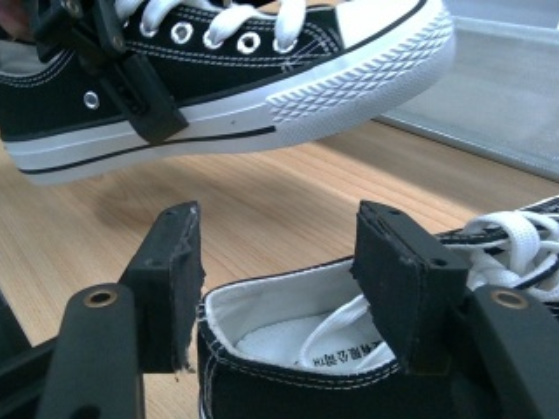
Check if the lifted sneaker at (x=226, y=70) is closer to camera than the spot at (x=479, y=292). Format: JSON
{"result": false}

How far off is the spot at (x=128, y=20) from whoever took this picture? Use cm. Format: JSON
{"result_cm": 17.0}

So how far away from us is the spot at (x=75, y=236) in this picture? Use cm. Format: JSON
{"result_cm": 25.5}

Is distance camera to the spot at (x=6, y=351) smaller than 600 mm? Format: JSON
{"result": true}

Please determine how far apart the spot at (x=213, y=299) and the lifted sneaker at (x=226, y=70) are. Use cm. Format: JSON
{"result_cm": 10.8}

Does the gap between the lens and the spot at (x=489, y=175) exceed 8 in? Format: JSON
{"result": true}

